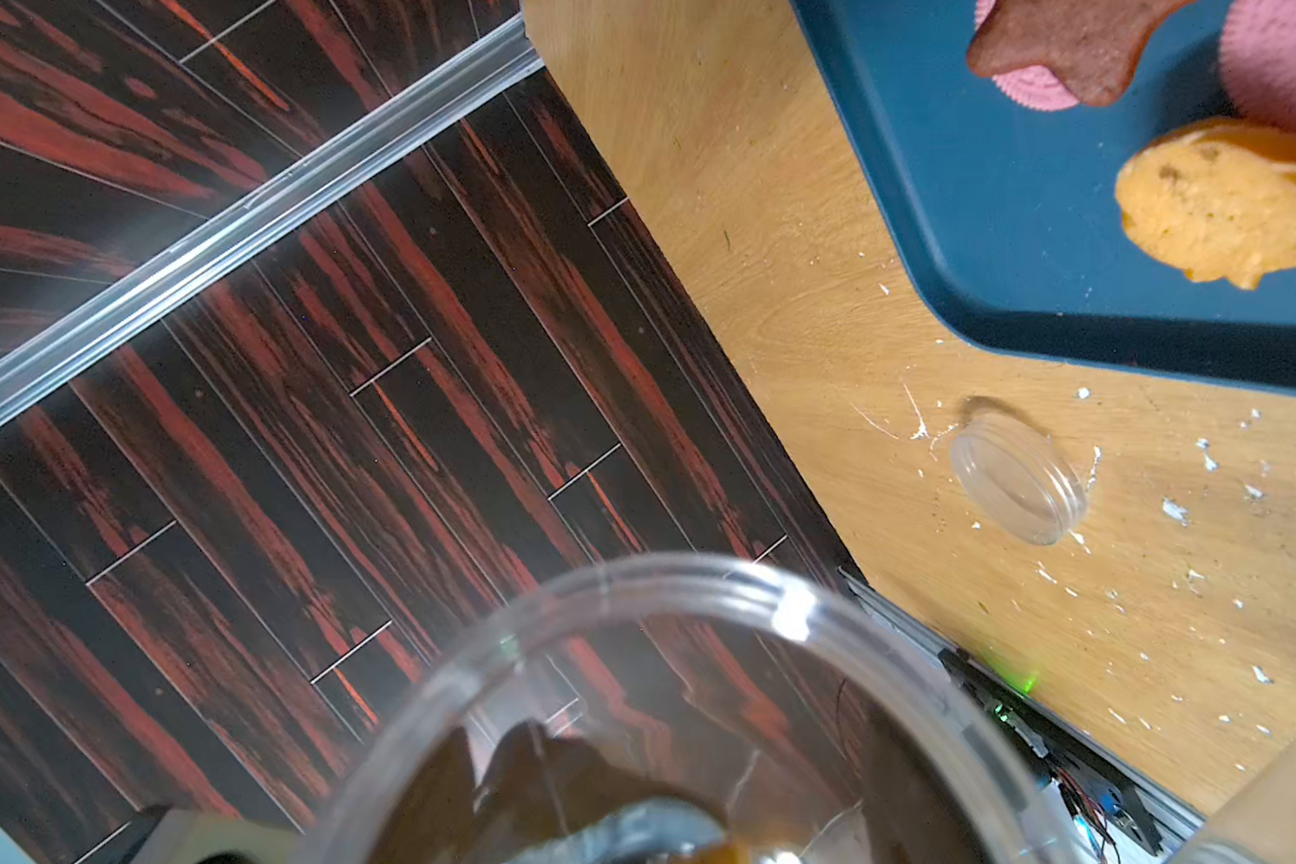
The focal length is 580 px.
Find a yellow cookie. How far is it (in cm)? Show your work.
Pixel: (1221, 203)
Edges: (1208, 281), (1240, 123)
Size in pixels = √((1240 - 1208)² + (281 - 123)²) = 161 px
True size ≈ 3.7 cm
Depth = focal length · true size / size in pixels = 580 · 3.7 / 161 = 13.3 cm
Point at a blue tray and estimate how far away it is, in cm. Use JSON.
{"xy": [1025, 268], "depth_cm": 21.2}
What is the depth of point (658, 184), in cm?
51.2
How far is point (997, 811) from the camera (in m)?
0.07
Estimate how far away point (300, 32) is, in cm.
46.5
